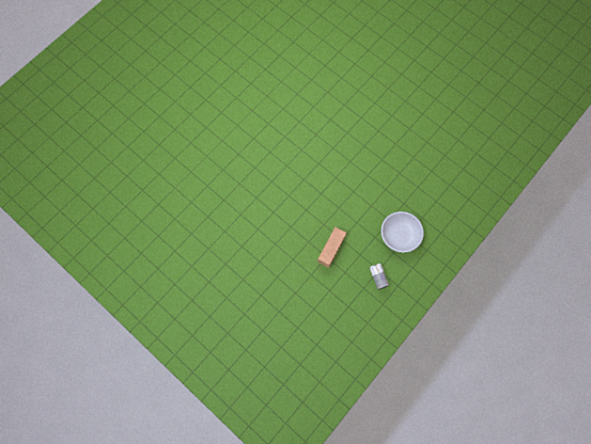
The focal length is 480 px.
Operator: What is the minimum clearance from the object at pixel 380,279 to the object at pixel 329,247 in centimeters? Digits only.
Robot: 7.8
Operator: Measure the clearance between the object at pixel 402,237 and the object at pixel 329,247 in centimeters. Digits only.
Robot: 7.6
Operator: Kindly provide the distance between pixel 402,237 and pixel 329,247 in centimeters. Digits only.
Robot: 17.0
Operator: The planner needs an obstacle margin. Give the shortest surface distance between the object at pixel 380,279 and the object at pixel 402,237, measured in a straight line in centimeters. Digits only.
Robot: 3.9
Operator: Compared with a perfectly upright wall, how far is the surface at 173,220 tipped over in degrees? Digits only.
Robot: 90
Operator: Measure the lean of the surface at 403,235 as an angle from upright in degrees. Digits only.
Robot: 90
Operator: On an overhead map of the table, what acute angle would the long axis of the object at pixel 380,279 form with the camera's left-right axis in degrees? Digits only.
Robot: 71
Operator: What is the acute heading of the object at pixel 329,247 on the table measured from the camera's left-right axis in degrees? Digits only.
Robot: 62
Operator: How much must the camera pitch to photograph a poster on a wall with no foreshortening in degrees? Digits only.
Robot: 74
